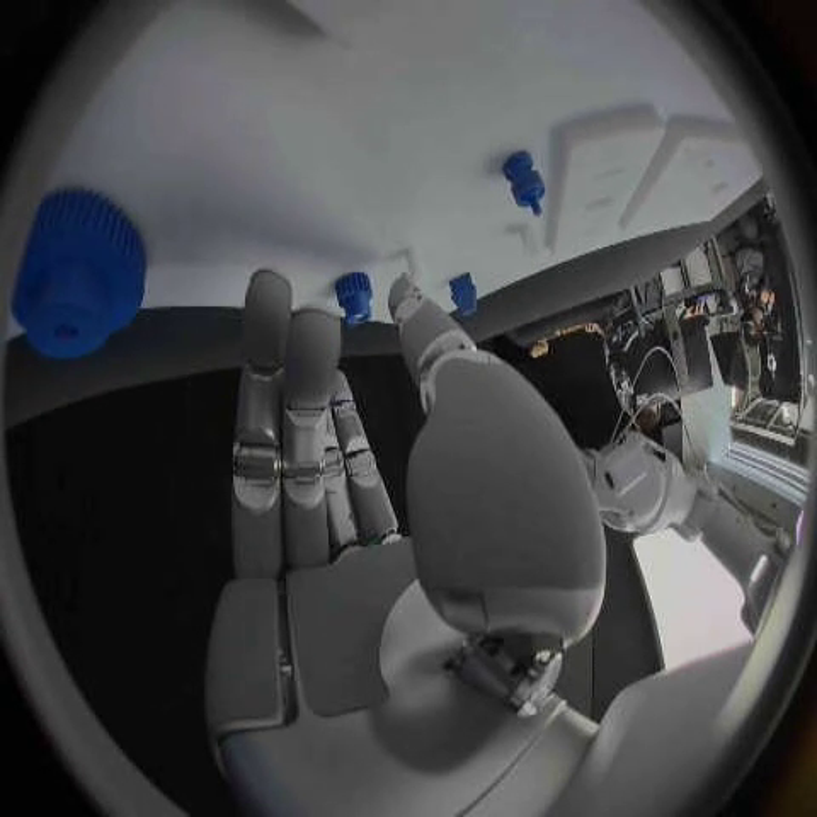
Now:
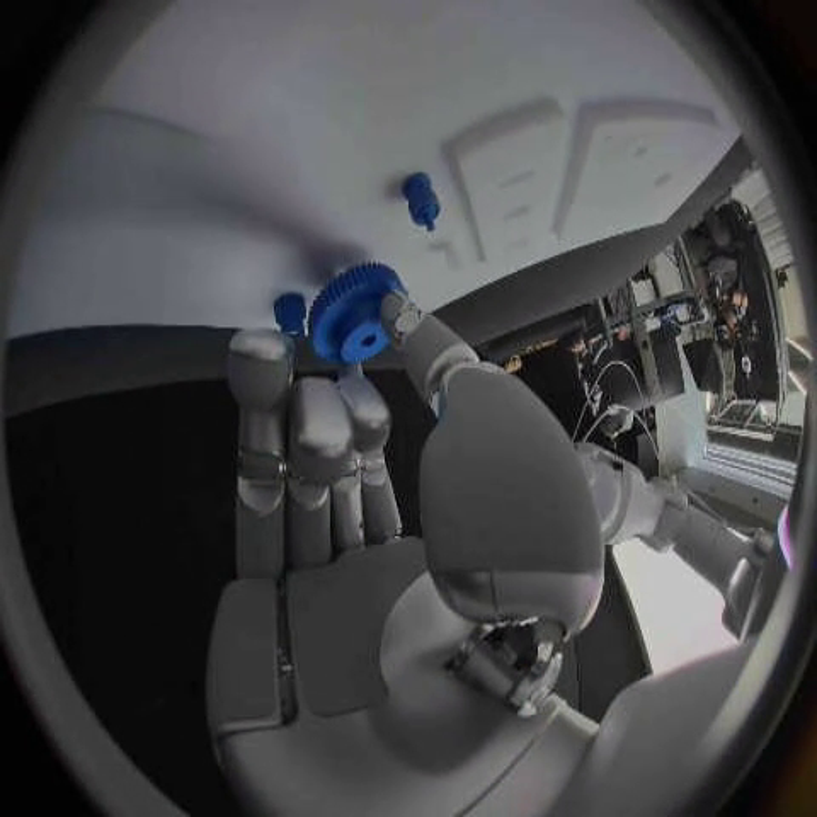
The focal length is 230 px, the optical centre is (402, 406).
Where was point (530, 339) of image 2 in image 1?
[562, 323]
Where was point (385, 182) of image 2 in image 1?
[489, 158]
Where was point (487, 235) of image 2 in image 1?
[566, 223]
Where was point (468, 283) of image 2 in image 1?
[529, 268]
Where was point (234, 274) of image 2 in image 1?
[299, 248]
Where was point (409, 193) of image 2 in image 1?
[513, 172]
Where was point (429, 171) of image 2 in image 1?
[533, 151]
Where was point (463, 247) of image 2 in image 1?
[537, 233]
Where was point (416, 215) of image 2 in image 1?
[521, 196]
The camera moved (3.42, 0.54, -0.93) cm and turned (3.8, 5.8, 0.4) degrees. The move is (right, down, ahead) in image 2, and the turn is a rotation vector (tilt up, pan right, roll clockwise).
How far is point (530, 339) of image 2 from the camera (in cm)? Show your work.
Same point in image 1: (562, 323)
Lens distortion: too large to triangulate
Depth ≈ 122.0 cm
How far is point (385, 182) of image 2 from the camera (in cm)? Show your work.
Same point in image 1: (489, 158)
Lens distortion: too large to triangulate
Depth ≈ 8.3 cm
